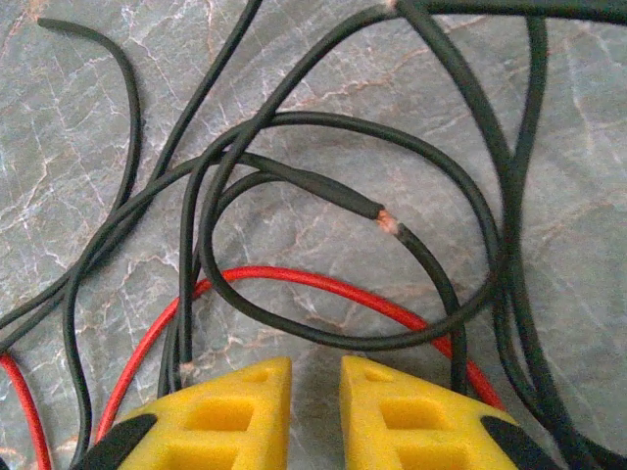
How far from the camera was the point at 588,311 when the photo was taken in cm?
7.8

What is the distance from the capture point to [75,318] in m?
0.13

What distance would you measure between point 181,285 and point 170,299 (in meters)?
0.01

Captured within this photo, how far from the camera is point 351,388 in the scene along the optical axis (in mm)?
75

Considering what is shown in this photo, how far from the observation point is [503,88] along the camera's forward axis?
8.7cm

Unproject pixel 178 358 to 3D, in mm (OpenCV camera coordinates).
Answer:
(-40, 37, 110)

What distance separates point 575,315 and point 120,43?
0.522 feet

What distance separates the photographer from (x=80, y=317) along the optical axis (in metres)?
0.13

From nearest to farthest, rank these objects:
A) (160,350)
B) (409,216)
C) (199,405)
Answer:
(199,405) → (409,216) → (160,350)

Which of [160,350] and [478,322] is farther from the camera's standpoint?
[160,350]

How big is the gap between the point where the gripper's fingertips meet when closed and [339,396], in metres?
0.008

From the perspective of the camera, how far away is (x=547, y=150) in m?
0.08

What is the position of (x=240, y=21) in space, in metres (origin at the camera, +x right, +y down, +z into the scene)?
(-0.023, -0.062, 0.111)

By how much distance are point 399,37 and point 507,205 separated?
51 millimetres

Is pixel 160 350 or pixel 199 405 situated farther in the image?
pixel 160 350

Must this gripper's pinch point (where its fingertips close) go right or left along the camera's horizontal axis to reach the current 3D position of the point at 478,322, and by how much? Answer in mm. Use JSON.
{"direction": "right", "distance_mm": 36}

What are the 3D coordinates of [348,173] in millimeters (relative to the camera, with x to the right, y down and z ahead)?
(8, -15, 99)

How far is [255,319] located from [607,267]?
0.263ft

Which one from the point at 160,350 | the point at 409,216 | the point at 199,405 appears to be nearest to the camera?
the point at 199,405

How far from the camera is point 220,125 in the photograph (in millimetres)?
115

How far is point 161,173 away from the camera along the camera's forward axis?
120 mm

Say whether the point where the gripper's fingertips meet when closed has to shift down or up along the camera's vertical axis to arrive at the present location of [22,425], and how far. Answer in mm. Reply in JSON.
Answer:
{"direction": "down", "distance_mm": 34}

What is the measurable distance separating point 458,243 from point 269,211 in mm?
50

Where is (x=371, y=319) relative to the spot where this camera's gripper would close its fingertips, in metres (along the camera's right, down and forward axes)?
(0.013, -0.014, 0.001)

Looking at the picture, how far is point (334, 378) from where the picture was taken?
9.6 cm

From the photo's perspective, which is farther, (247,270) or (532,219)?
(247,270)
